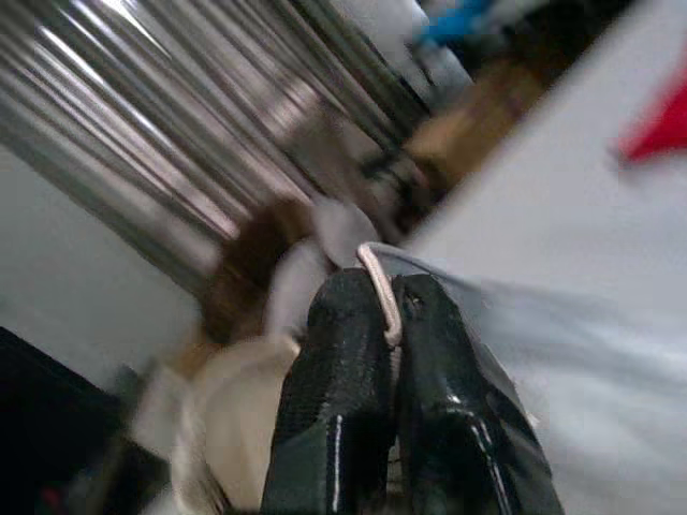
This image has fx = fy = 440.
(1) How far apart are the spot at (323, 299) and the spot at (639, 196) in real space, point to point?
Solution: I'd say 365 millimetres.
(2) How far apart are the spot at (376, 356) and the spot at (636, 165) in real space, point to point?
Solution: I'd say 404 millimetres.
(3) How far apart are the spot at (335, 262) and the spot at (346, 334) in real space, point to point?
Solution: I'd say 1146 millimetres.
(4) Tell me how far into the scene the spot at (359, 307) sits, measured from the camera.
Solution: About 75 millimetres.
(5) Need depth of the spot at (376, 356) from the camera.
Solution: Maybe 68 millimetres.
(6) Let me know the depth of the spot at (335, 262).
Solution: I'd say 1214 millimetres.
